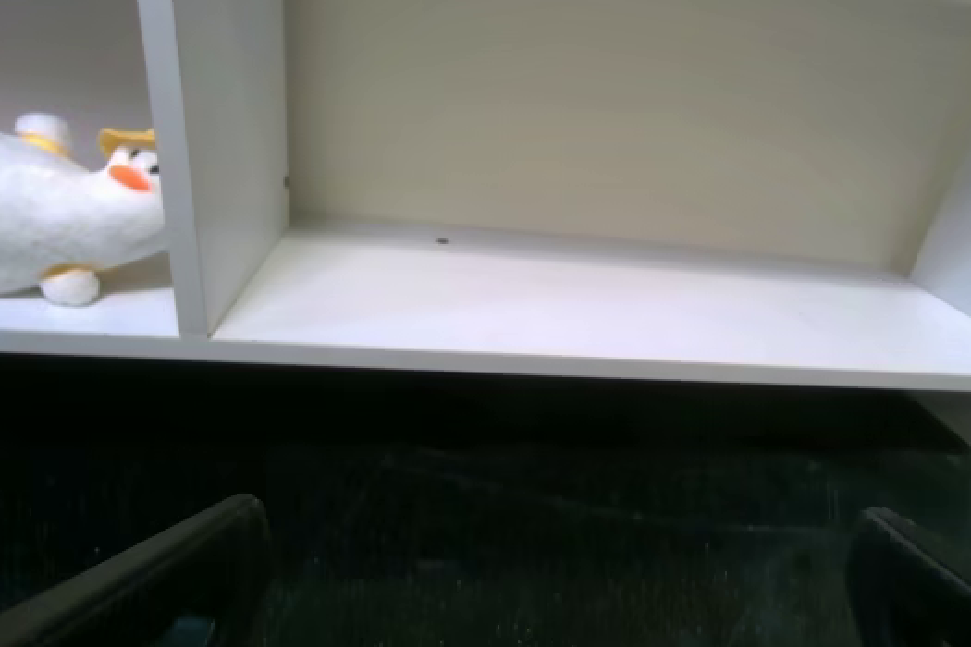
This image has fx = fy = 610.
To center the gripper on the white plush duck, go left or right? The white plush duck lies to the gripper's left.
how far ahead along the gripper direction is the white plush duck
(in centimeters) The along-axis distance from the fingertips to the white plush duck works out to 21 cm.
